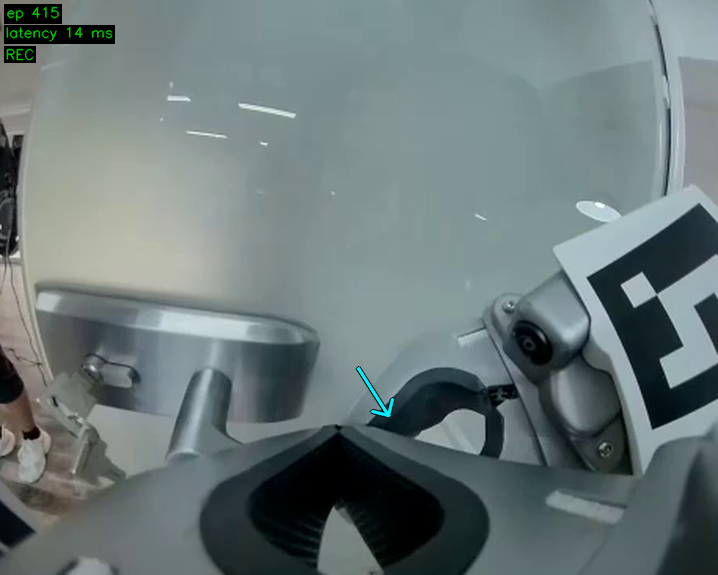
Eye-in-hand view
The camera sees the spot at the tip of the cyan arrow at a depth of 10.9 cm.
